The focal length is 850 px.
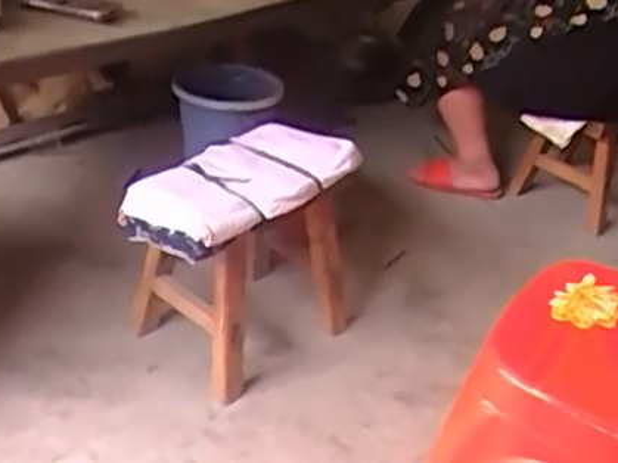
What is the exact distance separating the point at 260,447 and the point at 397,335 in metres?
0.400

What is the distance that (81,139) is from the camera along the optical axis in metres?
2.145

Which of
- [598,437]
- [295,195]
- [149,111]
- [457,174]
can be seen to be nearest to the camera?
[598,437]

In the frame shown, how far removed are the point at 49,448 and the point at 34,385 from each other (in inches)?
5.37

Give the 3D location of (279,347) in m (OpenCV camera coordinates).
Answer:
(-0.060, 0.236, 1.746)

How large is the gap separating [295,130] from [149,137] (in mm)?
554

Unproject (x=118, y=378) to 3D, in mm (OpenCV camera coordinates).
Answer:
(-330, 255, 1501)

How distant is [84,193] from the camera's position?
83.19 inches

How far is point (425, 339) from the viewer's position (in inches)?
64.58

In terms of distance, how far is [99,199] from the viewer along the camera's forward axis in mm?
2092

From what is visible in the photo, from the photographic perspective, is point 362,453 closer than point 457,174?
Yes

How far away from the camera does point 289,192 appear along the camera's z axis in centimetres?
138.5

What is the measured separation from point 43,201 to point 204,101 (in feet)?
1.750

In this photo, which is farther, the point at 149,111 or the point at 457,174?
the point at 457,174

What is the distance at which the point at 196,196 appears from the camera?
137.3 centimetres

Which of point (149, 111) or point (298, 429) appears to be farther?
point (149, 111)

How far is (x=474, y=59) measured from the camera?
6.890 feet

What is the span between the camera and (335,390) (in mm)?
1509

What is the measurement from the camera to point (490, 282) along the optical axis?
1.542m

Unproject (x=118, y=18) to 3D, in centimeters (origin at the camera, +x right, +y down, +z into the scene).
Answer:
(-33.1, -37.2, 150.6)

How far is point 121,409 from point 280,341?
40.9 centimetres

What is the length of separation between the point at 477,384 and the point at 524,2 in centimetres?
146.5

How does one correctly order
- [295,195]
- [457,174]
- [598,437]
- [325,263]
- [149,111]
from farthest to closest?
1. [457,174]
2. [149,111]
3. [325,263]
4. [295,195]
5. [598,437]
